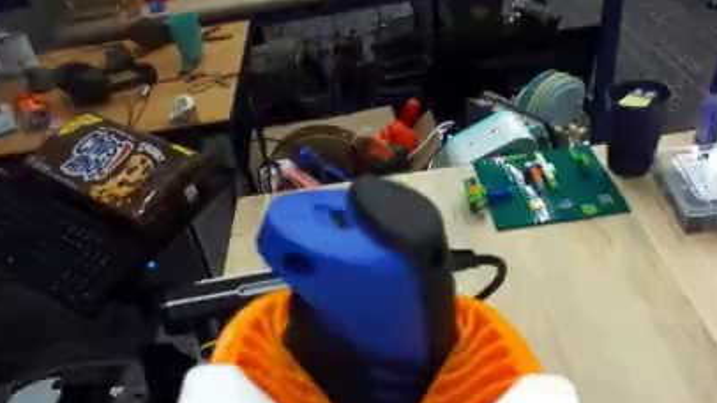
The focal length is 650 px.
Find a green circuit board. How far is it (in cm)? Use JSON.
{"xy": [578, 197], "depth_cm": 83.2}
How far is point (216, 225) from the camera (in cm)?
176.5
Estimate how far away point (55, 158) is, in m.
0.97
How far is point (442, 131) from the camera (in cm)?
110.8
